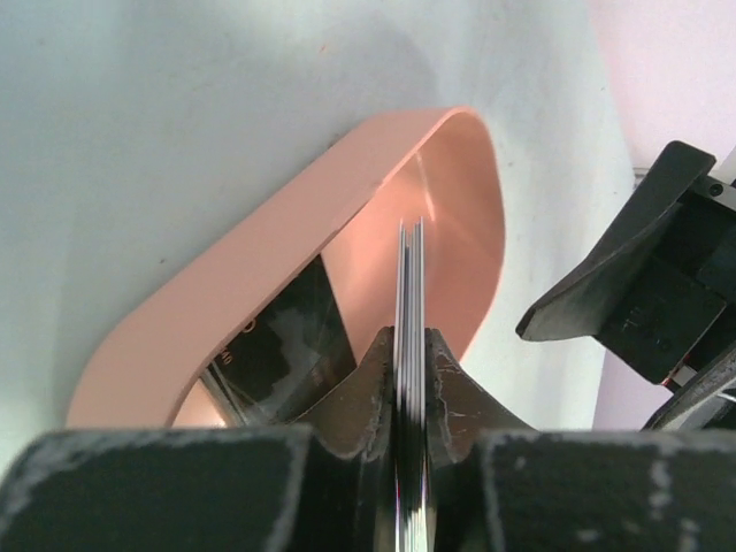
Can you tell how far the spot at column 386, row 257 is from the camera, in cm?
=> The z-distance from the camera to the spot at column 386, row 257 is 22.7 cm.
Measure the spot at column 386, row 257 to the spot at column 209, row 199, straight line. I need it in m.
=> distance from the spot at column 386, row 257 to the spot at column 209, row 199 is roughly 0.093 m
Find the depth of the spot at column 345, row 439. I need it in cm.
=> Relative to the camera, the spot at column 345, row 439 sits at a depth of 7.0 cm.
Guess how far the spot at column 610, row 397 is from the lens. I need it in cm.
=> In this image, the depth of the spot at column 610, row 397 is roughly 86.8 cm.
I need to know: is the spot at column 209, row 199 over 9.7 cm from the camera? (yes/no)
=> yes
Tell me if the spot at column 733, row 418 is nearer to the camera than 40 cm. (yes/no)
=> yes
